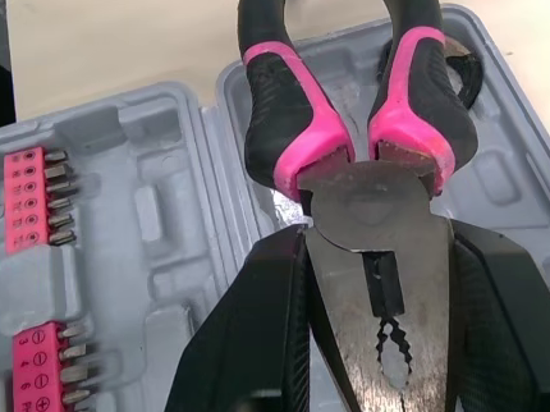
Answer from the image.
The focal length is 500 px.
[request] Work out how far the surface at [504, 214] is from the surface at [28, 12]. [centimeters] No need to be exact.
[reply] It's about 27 cm.
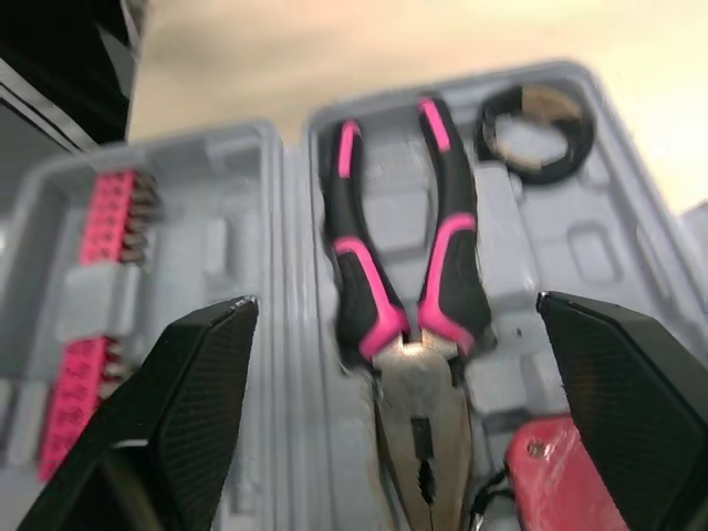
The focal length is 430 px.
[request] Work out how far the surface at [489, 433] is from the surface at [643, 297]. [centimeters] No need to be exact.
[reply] It's about 7 cm.
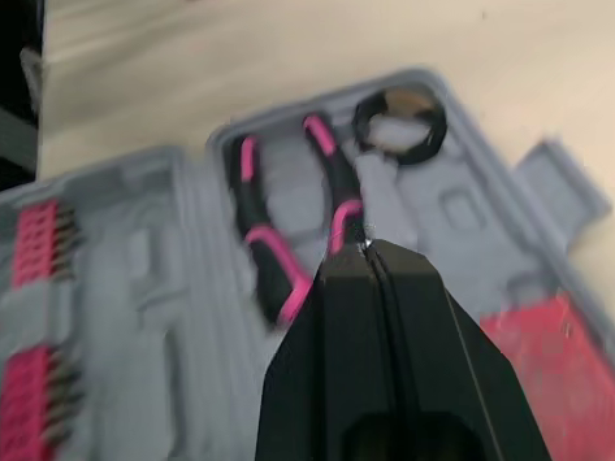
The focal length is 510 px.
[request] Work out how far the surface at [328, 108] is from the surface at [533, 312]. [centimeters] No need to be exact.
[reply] It's about 14 cm.
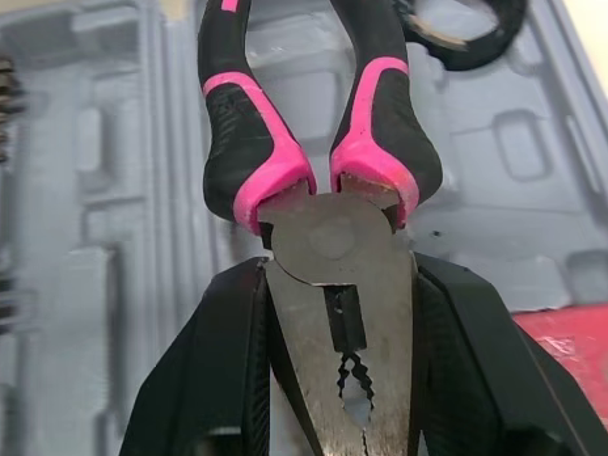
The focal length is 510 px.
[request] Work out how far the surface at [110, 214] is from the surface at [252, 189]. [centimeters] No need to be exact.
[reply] It's about 8 cm.
